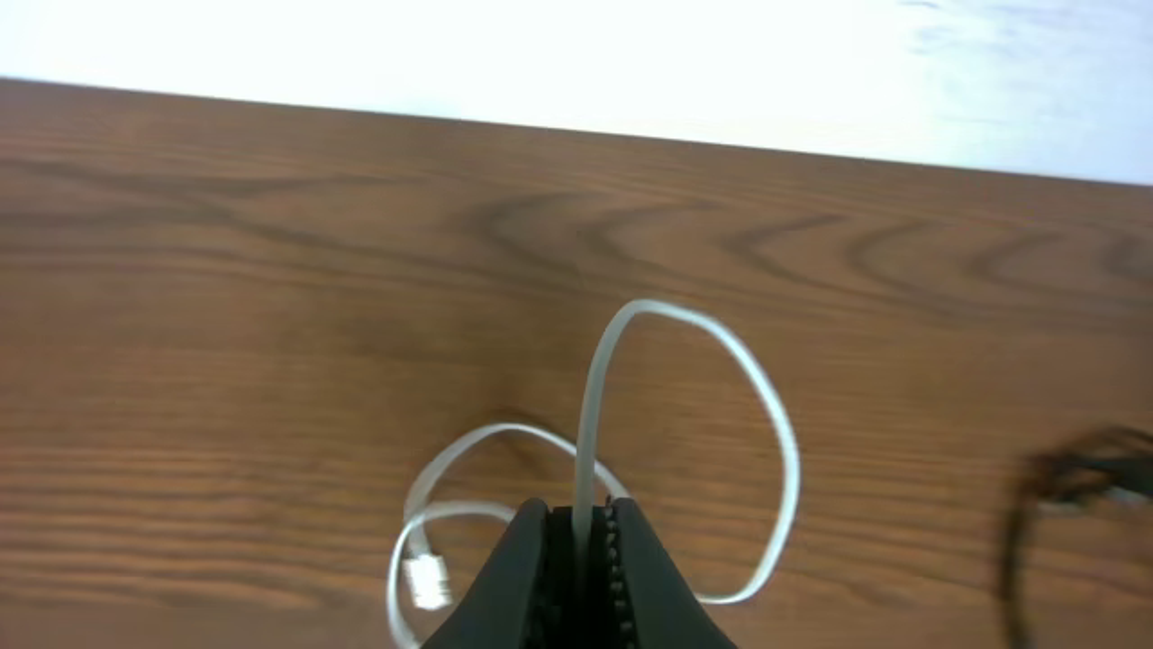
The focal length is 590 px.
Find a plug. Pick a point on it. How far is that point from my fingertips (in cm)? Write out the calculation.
Where the fingertips would meet: at (575, 532), depth ≈ 9.5 cm
Plug: at (426, 574), depth ≈ 32.0 cm
Forward = object depth - fingertip depth = 32.0 - 9.5 = 22.5 cm
Right of the fingertips ≈ -8.4 cm
Down from the fingertips ≈ 10.3 cm
Straight-line distance = √(forward² + right² + down²) = √(22.5² + (-8.4)² + 10.3²) = 26.1 cm
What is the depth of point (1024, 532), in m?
0.375
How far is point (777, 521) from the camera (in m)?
0.358
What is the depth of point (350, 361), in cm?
36.8
